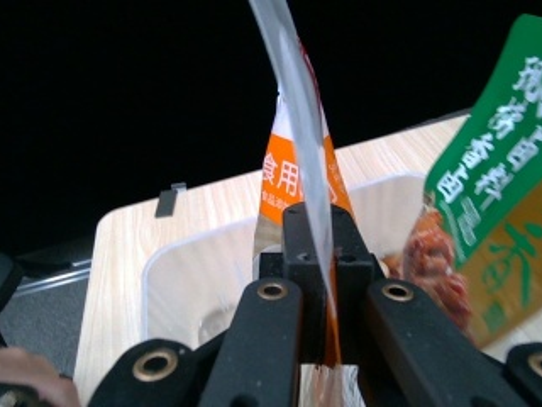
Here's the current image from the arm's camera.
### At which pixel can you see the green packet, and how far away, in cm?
(x=539, y=161), 17.4cm

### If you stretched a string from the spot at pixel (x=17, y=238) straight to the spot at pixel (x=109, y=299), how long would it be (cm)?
92.2cm

